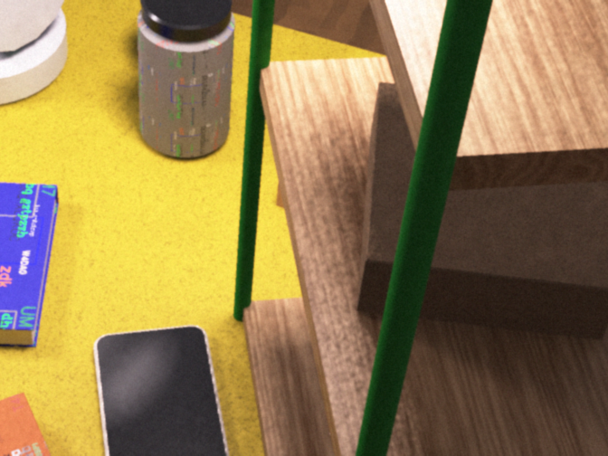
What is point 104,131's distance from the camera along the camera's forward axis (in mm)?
1032

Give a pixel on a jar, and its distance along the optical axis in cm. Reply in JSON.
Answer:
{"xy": [185, 74], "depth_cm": 94.8}

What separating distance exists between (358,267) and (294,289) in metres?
0.295

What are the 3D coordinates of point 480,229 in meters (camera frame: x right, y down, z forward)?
(0.085, 0.001, 0.617)

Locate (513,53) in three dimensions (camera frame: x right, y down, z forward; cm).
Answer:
(6.9, -5.7, 42.2)

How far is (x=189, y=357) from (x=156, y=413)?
5.0cm

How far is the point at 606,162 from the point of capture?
40.1 cm

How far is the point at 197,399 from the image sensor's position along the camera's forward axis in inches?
33.73

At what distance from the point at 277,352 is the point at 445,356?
0.282 meters

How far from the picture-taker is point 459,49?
34.8 cm

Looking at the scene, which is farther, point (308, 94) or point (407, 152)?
point (308, 94)

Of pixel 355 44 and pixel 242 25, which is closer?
pixel 242 25

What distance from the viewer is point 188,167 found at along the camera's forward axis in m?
1.012

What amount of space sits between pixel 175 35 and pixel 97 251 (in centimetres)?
16.7

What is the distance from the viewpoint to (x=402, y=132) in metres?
0.658

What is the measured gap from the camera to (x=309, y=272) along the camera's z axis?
0.641m

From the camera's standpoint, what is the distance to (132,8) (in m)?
1.138

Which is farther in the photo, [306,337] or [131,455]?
[306,337]
